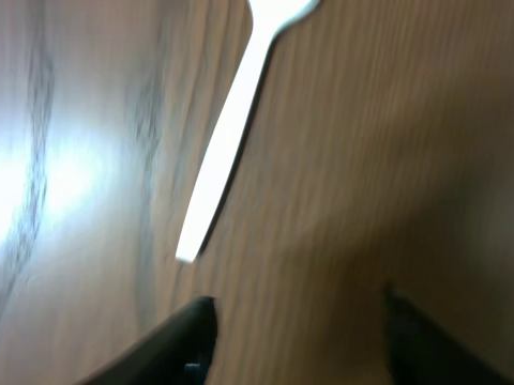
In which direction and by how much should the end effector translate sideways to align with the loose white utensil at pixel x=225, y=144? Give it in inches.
1.2 left
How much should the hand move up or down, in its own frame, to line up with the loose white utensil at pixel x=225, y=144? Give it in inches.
1.0 up
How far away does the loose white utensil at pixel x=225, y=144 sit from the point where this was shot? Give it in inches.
5.9
